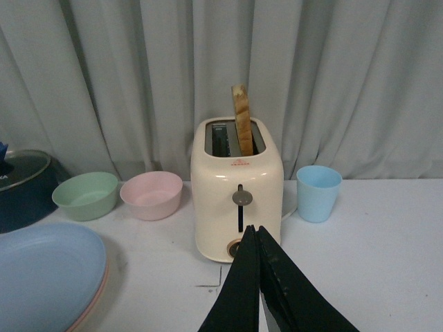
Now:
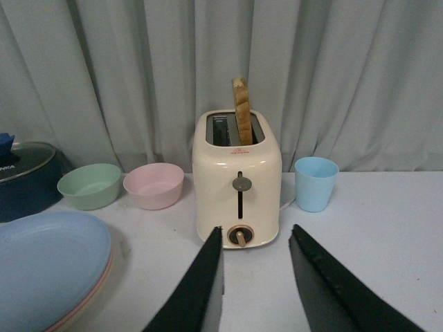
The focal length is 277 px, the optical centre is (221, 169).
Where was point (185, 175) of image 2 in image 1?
[184, 183]
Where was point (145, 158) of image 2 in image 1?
[142, 166]
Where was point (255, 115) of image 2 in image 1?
[255, 122]
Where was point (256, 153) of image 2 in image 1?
[257, 164]
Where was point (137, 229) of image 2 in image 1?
[134, 241]
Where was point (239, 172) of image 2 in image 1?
[240, 185]
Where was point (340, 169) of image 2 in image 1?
[343, 177]
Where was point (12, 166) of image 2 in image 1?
[5, 176]
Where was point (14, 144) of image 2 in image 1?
[7, 152]
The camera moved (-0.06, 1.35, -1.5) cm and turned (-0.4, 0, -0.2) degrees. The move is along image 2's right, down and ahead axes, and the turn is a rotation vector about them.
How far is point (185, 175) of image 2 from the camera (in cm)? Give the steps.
In image 1: (184, 183)
Lens distortion: small
Without the rotation = (184, 183) rotated by (0.4, 0, 0.2) degrees = (184, 181)
Shift in y = 181 - 175 = 6 px, too small to triangulate
Estimated depth: about 62.4 cm
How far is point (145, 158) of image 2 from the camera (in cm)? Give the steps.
In image 1: (142, 166)
Lens distortion: small
Without the rotation = (142, 166) rotated by (0.4, 0, 0.2) degrees = (142, 164)
Shift in y = 164 - 158 = 6 px, too small to triangulate
Estimated depth: about 61.5 cm
